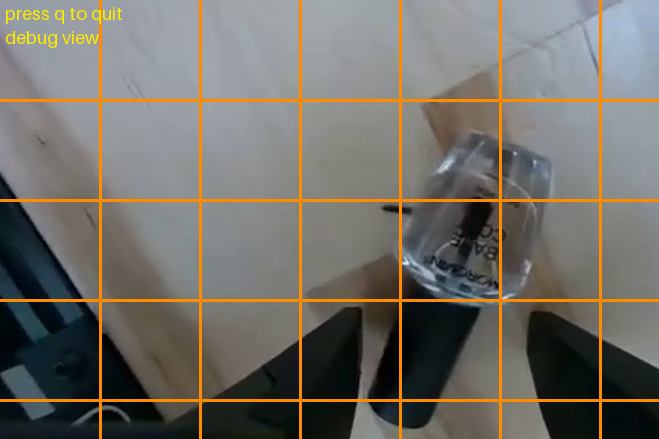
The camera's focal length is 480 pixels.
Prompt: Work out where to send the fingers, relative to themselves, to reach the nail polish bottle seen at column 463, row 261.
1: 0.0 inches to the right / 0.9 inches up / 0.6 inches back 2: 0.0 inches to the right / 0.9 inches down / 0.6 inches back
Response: 1

